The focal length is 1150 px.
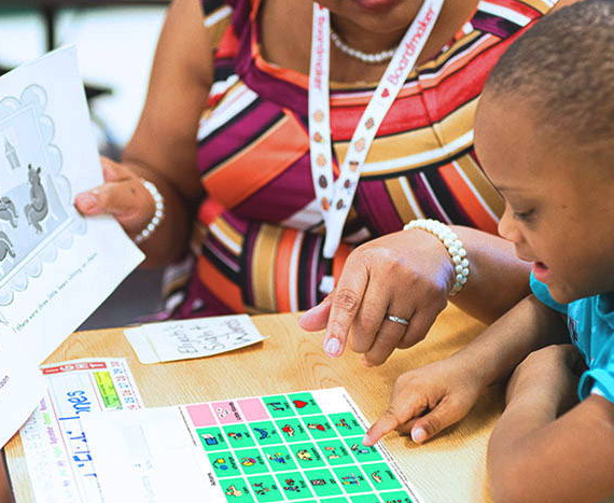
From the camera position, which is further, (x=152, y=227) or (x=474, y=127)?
(x=152, y=227)

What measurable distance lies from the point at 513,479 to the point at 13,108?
2.18 ft

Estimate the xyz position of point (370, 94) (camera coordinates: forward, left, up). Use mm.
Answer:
(1649, -91, 226)

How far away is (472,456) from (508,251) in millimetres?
329

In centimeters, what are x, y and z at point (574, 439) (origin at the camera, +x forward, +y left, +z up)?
(105, -24, -17)

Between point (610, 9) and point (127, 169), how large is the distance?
2.77ft

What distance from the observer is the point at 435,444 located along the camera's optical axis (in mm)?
1211

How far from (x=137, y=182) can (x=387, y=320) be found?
0.52 metres

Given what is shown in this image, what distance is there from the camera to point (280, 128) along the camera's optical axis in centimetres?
169

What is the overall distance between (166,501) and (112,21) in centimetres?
534

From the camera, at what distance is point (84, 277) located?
4.47 feet

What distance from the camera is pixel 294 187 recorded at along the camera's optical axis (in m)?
1.69

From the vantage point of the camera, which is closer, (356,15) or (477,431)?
(477,431)

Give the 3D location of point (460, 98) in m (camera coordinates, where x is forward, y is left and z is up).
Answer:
(1.60, -0.21, 0.21)

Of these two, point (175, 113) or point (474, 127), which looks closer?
point (474, 127)

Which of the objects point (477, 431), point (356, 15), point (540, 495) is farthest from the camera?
point (356, 15)

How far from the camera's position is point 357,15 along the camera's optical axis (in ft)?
5.16

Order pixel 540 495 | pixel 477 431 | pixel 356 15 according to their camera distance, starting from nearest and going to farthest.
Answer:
pixel 540 495 < pixel 477 431 < pixel 356 15

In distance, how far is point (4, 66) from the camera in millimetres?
3604

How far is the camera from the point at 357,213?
5.45 feet

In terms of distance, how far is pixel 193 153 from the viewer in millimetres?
1870

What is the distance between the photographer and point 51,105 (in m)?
1.33

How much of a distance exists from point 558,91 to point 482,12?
0.63 meters
